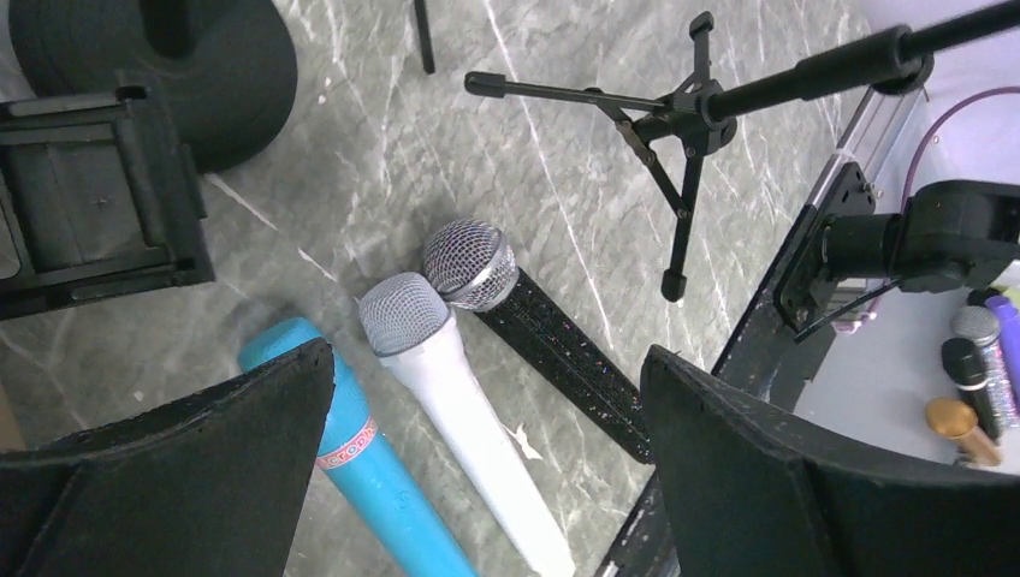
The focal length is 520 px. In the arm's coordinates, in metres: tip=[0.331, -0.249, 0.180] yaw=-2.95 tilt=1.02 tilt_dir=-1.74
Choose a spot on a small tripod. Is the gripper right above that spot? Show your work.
Small tripod: pixel (887, 60)
Where the gripper would land: (365, 333)
Gap right in the picture ≈ 0.155 m
Gap up in the picture ≈ 0.112 m
Picture right, in the arm's axes = (cos(yaw), sin(yaw)) = (cos(-2.95), sin(-2.95)) = (-0.982, -0.190)
Picture up, in the arm's axes = (-sin(yaw), cos(yaw)) = (0.190, -0.982)
Move = gap right × picture right + gap up × picture up = 0.155 × (-0.982, -0.190) + 0.112 × (0.190, -0.982) = (-0.131, -0.139) m
New position = tip + move = (0.331, -0.249) + (-0.131, -0.139) = (0.200, -0.388) m
Length of the move = √((-0.131)² + (-0.139)²) = 0.191 m
Lined up (within 0.02 m)? 0.191 ≥ 0.02, so no
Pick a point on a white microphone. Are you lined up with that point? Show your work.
White microphone: pixel (409, 319)
Where the gripper would land: (365, 333)
Gap right in the picture ≈ 0.018 m
Gap up in the picture ≈ 0.008 m
Picture right, in the arm's axes = (cos(yaw), sin(yaw)) = (cos(-2.95), sin(-2.95)) = (-0.982, -0.190)
Picture up, in the arm's axes = (-sin(yaw), cos(yaw)) = (0.190, -0.982)
Move = gap right × picture right + gap up × picture up = 0.018 × (-0.982, -0.190) + 0.008 × (0.190, -0.982) = (-0.016, -0.011) m
New position = tip + move = (0.331, -0.249) + (-0.016, -0.011) = (0.315, -0.260) m
Length of the move = √((-0.016)² + (-0.011)²) = 0.019 m
Lined up (within 0.02 m)? 0.019 < 0.02, so yes
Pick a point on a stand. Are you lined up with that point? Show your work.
Stand: pixel (214, 47)
Where the gripper would land: (365, 333)
Gap right in the picture ≈ -0.073 m
Gap up in the picture ≈ 0.133 m
Picture right, in the arm's axes = (cos(yaw), sin(yaw)) = (cos(-2.95), sin(-2.95)) = (-0.982, -0.190)
Picture up, in the arm's axes = (-sin(yaw), cos(yaw)) = (0.190, -0.982)
Move = gap right × picture right + gap up × picture up = -0.073 × (-0.982, -0.190) + 0.133 × (0.190, -0.982) = (0.097, -0.117) m
New position = tip + move = (0.331, -0.249) + (0.097, -0.117) = (0.428, -0.366) m
Length of the move = √(0.097² + (-0.117)²) = 0.152 m
Lined up (within 0.02 m)? 0.152 ≥ 0.02, so no
